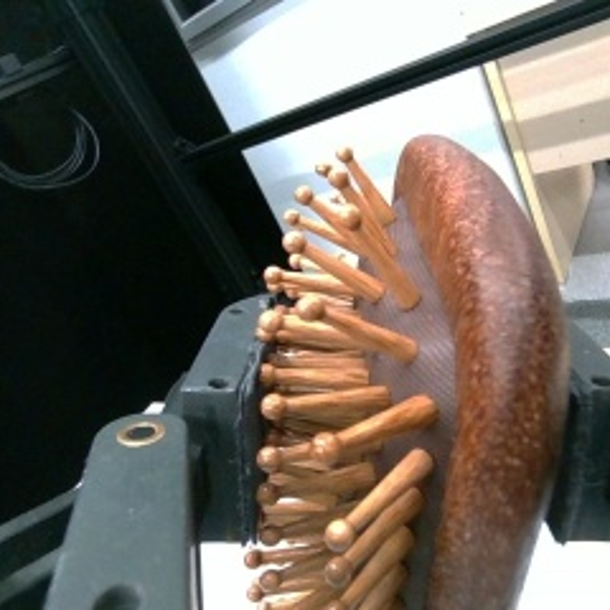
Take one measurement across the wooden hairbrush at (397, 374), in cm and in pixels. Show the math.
Actual size ≈ 4.7 cm
Edge pixels: (263, 369), (565, 382)
Size in the image = √((565 - 263)² + (382 - 369)²) = 302 px
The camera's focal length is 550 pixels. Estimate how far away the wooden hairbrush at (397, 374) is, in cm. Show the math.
Distance from the camera = focal length · actual size / size in the image = 550 · 4.7 / 302 = 8.6 cm
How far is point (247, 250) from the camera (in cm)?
147.6
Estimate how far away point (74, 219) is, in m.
1.333
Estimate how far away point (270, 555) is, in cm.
9.2
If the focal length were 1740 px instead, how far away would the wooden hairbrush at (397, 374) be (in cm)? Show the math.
Distance from the camera = focal length · actual size / size in the image = 1740 · 4.7 / 302 = 27.1 cm
